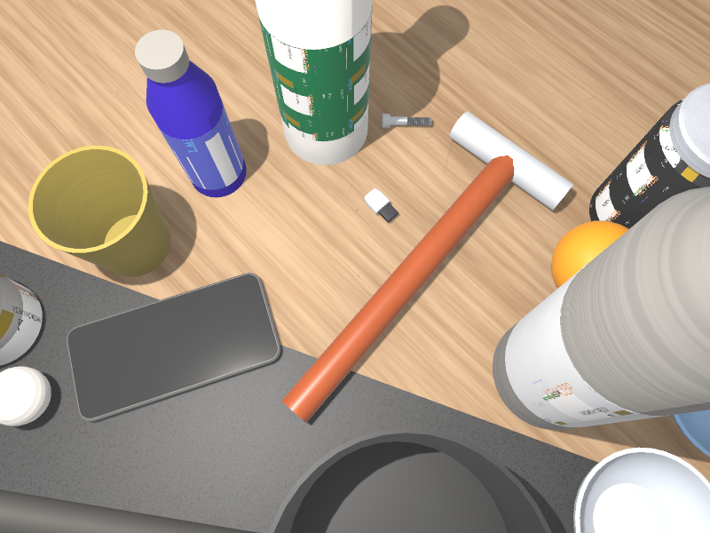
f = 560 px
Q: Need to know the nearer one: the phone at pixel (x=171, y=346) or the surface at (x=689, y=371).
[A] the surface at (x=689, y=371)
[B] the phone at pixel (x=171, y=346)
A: [A] the surface at (x=689, y=371)
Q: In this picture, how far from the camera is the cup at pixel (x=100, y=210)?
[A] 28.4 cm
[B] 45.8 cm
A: [B] 45.8 cm
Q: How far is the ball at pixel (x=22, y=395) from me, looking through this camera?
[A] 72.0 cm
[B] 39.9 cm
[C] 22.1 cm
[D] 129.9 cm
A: [B] 39.9 cm
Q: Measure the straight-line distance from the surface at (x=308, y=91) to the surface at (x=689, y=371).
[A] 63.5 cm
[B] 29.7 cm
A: [B] 29.7 cm
